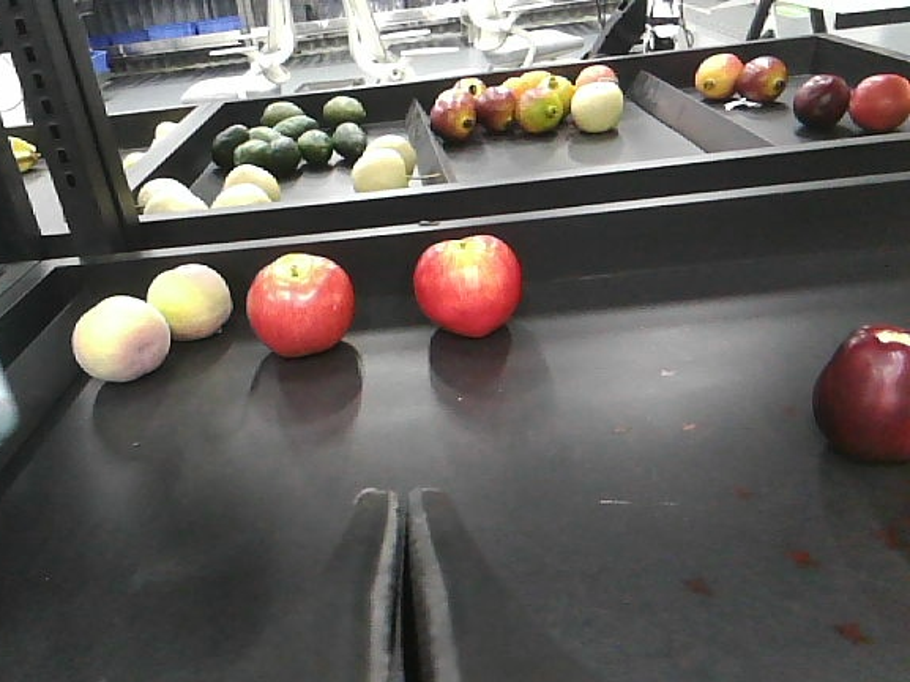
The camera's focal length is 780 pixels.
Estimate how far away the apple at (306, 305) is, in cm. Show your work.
True size ≈ 9.7 cm
Endpoints: (246, 305), (354, 305)
Size in the image = 354 − 246 = 108 px
Distance = focal length × true size / size in the image = 780 × 9.7 / 108 = 70.1 cm
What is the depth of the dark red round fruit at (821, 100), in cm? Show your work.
True size ≈ 7.7 cm
Endpoints: (821, 74), (821, 128)
Size in the image = 128 − 74 = 54 px
Distance = focal length × true size / size in the image = 780 × 7.7 / 54 = 111.2 cm
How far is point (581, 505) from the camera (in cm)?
50.6
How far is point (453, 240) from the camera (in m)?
0.730
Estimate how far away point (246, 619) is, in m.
0.453
